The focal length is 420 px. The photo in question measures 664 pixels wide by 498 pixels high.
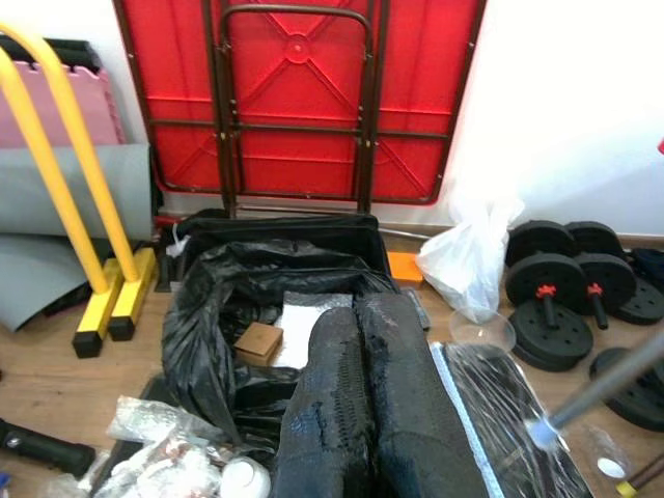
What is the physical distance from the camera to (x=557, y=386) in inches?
42.02

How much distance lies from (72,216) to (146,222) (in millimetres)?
180

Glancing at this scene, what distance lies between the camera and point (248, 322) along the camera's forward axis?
0.994 metres

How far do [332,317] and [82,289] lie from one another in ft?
4.245

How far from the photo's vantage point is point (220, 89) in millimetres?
1033

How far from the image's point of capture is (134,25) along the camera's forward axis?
99.9 cm

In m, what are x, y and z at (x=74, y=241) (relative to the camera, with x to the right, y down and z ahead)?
(-0.659, -0.021, 1.030)

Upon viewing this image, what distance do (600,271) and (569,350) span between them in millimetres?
254

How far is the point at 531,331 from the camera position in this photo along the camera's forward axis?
111.1 cm

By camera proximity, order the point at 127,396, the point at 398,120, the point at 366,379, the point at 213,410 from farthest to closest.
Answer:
the point at 398,120, the point at 127,396, the point at 213,410, the point at 366,379

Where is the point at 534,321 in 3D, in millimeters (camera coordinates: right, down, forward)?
(531, 195, 1138)

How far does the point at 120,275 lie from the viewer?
1.201 meters

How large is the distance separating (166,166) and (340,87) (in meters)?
0.562

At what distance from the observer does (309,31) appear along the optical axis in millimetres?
1003

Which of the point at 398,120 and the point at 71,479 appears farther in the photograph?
the point at 398,120

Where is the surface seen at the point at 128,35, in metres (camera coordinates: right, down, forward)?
(-0.513, -0.519, 1.004)

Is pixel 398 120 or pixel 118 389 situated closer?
pixel 118 389

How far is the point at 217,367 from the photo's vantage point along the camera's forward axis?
794 millimetres

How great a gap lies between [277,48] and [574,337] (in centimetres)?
106.4

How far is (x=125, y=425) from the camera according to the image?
35.24 inches

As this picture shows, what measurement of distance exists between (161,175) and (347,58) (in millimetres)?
644

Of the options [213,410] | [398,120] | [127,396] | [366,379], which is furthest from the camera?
[398,120]
